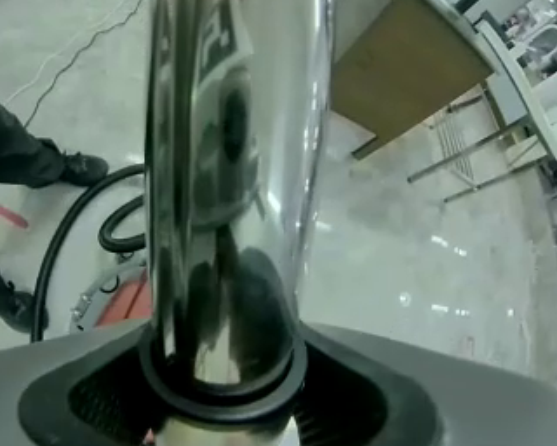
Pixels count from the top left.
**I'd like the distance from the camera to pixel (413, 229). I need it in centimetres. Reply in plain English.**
From the lens, pixel (413, 229) is about 141.9 cm away.

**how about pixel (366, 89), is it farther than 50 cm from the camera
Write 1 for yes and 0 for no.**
1

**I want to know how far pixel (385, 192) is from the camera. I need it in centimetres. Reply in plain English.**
In this image, the depth of pixel (385, 192) is roughly 137.6 cm.

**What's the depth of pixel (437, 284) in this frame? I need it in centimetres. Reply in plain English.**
Pixel (437, 284) appears at a camera distance of 142.6 cm.

